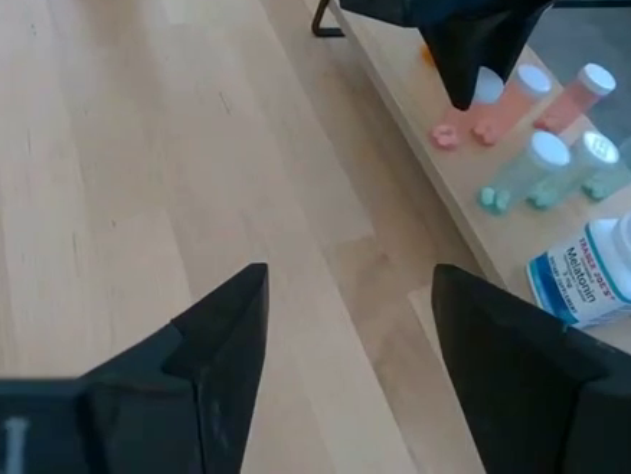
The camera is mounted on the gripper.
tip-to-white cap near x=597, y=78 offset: 21 cm right, then 3 cm up, then 27 cm forward.
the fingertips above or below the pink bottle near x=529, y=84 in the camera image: Below.
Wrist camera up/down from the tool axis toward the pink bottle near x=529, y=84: Up.
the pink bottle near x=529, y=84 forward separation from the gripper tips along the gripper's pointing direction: 23 cm.
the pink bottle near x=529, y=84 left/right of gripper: Right.
